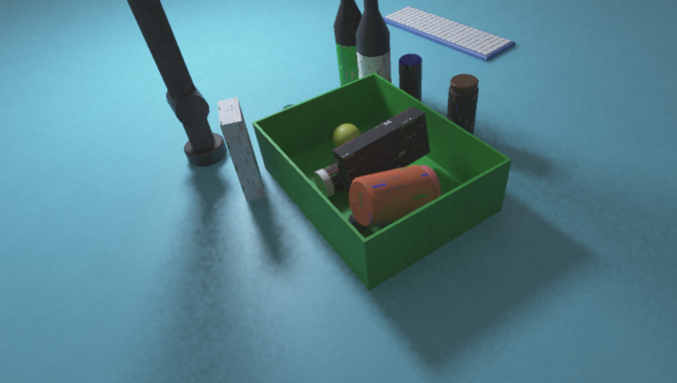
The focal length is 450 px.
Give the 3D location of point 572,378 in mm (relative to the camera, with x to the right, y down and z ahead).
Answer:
(315, 251, 580)

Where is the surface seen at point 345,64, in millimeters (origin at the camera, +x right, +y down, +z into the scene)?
(17, -304, 1085)

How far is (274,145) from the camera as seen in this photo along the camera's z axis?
0.84 metres

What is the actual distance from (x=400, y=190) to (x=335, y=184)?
0.17m

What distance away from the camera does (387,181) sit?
736mm

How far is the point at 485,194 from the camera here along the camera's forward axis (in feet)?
2.48

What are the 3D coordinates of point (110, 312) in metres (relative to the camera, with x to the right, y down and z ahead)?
(-0.374, 0.199, 0.751)

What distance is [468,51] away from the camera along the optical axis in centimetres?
126.6

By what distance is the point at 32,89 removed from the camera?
1.39m

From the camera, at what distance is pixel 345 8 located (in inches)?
39.81

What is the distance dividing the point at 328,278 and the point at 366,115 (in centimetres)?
45.3

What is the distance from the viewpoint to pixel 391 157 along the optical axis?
33.39 inches

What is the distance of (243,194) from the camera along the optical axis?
90.1 centimetres

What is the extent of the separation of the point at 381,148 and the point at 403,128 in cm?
5.6

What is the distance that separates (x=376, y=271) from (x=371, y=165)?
0.710 feet

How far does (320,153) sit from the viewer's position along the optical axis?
1.00m

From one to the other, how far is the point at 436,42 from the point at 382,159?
26.58 inches
